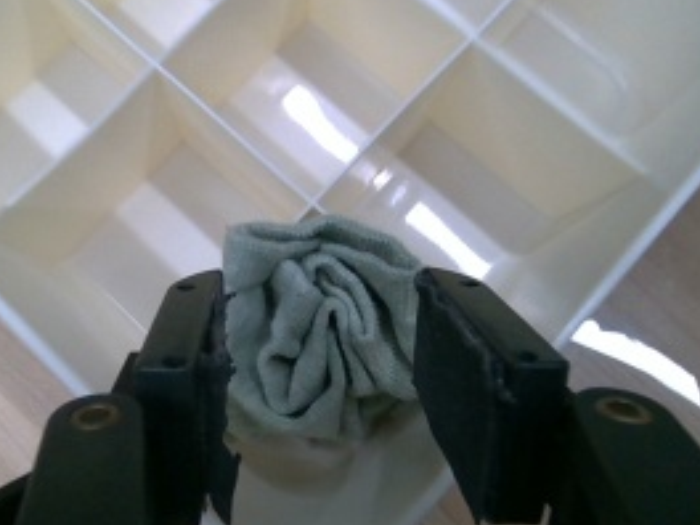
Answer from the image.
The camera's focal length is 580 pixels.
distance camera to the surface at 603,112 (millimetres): 205
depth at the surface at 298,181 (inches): 7.6
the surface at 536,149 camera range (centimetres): 17.7
